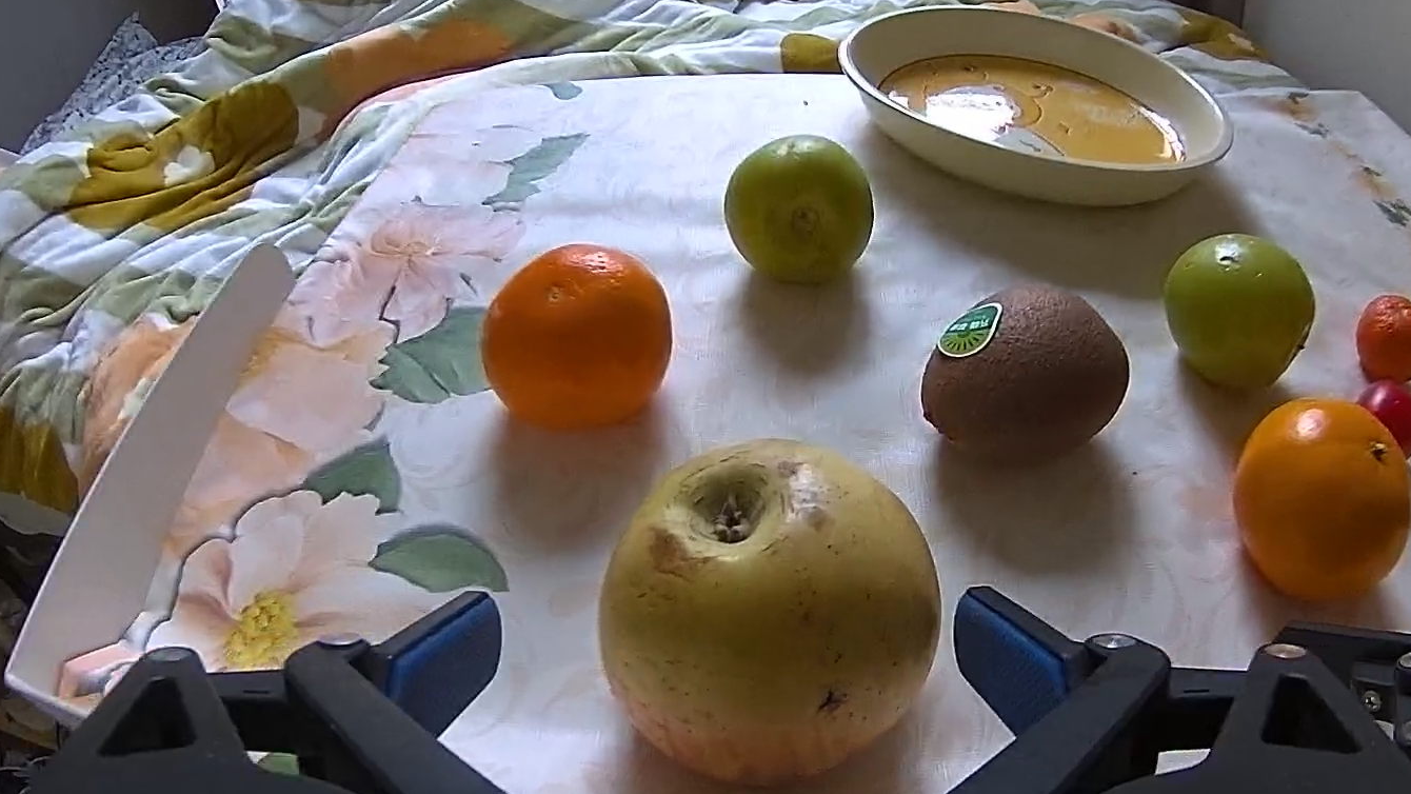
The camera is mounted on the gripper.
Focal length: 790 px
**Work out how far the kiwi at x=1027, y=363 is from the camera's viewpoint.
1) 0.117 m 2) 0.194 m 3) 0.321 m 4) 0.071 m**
2) 0.194 m

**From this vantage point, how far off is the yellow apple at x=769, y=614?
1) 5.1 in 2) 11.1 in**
1) 5.1 in

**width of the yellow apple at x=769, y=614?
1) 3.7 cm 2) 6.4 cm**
2) 6.4 cm

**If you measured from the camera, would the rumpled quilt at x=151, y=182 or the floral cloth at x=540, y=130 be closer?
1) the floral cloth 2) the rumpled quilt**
1) the floral cloth

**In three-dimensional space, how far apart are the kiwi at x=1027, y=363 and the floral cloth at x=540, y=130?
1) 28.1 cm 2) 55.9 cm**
1) 28.1 cm

